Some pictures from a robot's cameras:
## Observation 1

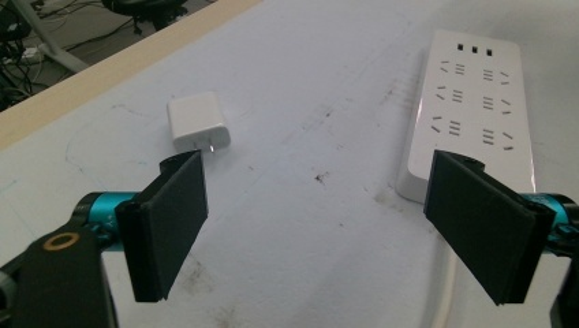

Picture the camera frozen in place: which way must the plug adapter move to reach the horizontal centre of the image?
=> Right.
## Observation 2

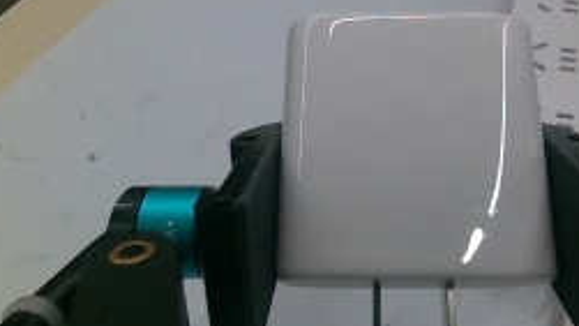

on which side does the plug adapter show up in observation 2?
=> Right.
